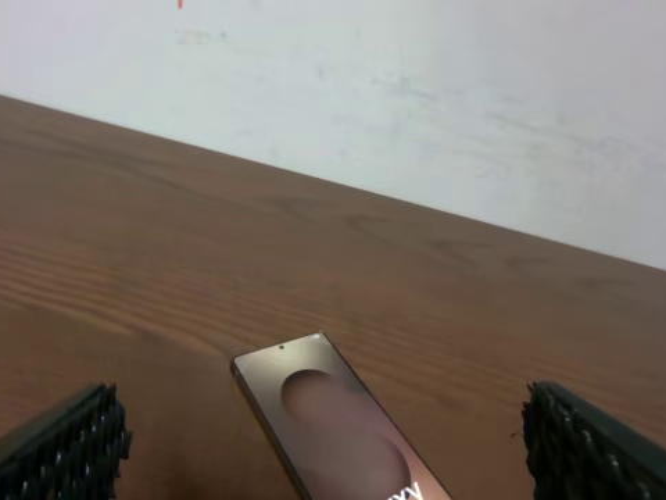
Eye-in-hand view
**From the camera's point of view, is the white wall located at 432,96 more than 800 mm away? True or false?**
false

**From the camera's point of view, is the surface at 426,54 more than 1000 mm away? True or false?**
false

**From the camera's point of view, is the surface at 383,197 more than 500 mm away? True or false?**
true

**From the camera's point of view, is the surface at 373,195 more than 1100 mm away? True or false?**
false

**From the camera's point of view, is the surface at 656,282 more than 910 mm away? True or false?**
false

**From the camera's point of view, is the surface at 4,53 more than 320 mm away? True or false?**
true

